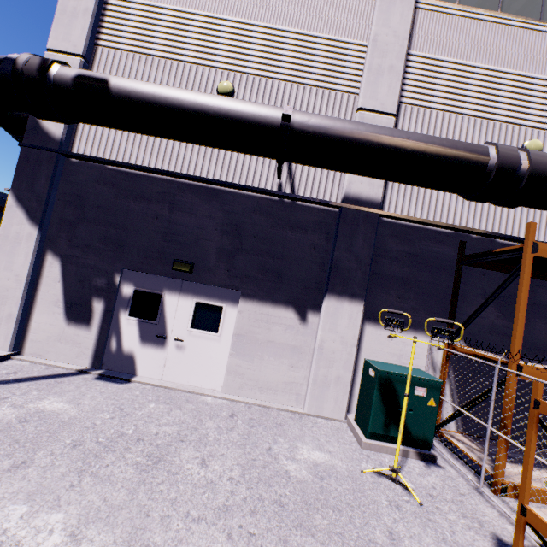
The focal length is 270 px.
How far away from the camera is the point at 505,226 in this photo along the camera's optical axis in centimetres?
692

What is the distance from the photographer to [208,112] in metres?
5.41

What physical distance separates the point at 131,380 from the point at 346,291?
18.0 ft

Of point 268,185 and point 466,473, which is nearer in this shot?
point 466,473

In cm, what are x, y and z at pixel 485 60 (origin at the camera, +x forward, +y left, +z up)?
(719, -558, 561)

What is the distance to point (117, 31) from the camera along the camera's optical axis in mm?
7141

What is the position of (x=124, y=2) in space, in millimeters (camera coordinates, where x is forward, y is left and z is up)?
(7191, 3922, 7113)

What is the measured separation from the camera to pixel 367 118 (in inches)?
269

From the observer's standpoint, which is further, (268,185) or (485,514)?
(268,185)

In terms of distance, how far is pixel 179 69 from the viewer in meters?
7.09

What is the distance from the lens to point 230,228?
6.84m

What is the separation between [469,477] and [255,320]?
4.96 m

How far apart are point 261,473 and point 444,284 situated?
5.89 meters

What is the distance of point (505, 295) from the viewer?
6.81 m

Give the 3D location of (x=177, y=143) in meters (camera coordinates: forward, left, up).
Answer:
(6.97, 2.45, 3.32)

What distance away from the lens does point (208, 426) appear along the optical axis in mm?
5117

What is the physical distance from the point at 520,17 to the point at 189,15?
8.79m

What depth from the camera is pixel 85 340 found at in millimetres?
6637

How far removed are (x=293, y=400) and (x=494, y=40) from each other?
10681mm

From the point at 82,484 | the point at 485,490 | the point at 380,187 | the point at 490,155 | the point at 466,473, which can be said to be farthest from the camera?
the point at 380,187

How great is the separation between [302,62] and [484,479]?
9.94 meters

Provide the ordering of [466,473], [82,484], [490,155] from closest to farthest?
[82,484] → [466,473] → [490,155]

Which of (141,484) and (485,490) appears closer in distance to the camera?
(141,484)
